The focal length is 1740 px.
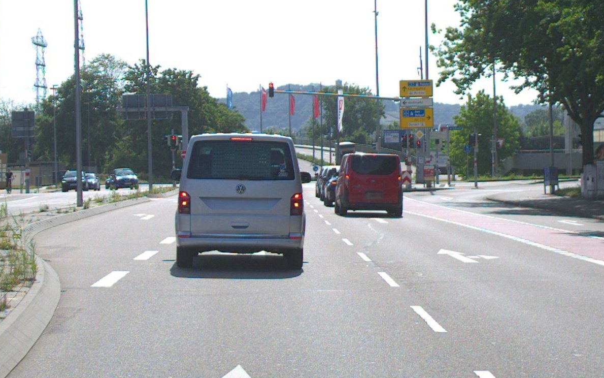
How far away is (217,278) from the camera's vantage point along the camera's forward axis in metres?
23.0

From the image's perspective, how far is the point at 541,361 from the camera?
1352cm

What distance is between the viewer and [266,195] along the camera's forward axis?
24.0m

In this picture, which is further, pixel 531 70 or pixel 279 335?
pixel 531 70

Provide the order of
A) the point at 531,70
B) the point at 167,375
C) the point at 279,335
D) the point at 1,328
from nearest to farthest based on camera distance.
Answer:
1. the point at 167,375
2. the point at 1,328
3. the point at 279,335
4. the point at 531,70

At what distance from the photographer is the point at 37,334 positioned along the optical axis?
1414 centimetres

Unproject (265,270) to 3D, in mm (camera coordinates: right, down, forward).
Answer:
(-521, 1143, 24670)

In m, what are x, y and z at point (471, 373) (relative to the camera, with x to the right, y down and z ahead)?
(1.24, 1.34, 12.72)

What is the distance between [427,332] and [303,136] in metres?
8.86

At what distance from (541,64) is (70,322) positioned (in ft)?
190

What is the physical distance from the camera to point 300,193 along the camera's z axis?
24105mm

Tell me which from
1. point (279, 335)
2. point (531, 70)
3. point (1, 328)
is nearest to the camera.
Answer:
point (1, 328)

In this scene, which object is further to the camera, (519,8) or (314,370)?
(519,8)

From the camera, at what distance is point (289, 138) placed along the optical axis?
2418cm

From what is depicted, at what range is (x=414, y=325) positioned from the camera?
16395 millimetres

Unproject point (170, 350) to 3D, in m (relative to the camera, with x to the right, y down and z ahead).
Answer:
(-1.07, 1.30, 14.09)

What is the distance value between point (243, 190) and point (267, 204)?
42 centimetres

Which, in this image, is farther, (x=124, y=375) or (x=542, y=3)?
(x=542, y=3)

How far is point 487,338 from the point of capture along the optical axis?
1534 centimetres

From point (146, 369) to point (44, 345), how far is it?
1.43 meters

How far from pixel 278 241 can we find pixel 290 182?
2.74 feet

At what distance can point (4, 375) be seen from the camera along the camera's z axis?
461 inches

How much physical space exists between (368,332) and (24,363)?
4190 mm
